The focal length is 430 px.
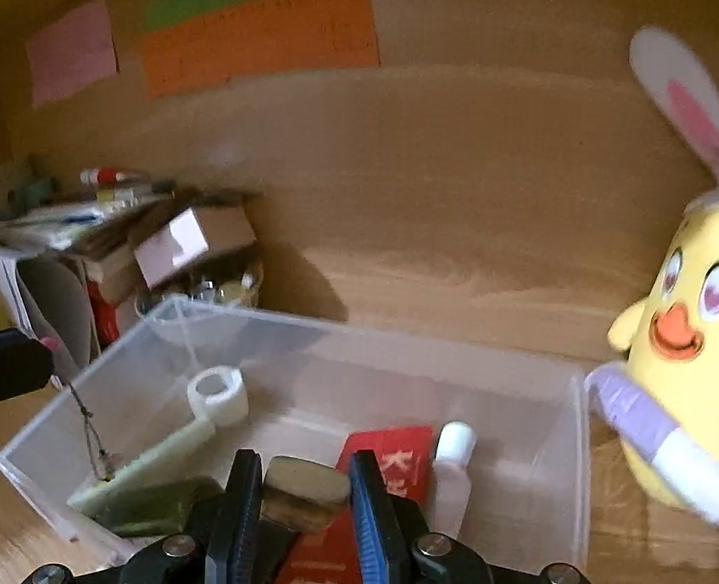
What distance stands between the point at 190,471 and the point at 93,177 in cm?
31.7

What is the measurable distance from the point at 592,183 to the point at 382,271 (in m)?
0.176

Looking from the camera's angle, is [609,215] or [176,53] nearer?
[609,215]

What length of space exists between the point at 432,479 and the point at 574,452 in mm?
80

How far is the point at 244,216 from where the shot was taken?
1.153ft

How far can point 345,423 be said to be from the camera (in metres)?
0.266

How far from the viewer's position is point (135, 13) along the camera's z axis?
11.07 inches

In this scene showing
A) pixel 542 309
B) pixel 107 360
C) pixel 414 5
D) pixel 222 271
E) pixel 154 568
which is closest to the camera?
pixel 154 568

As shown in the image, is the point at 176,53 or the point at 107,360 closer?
the point at 107,360

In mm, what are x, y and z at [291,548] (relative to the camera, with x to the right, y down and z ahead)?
(-28, 114, 165)

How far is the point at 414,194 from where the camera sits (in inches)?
12.00

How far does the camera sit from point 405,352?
0.225 meters

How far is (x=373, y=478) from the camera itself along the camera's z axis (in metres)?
0.099

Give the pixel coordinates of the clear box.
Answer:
(580,454)

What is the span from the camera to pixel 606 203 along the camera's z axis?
0.257 m

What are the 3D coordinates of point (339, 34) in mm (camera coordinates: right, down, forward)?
(-7, -180, 260)

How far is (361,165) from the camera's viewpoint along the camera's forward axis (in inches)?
12.05

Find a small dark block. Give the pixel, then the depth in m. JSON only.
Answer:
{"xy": [309, 489], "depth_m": 0.104}

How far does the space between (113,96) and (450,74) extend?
29.9 cm
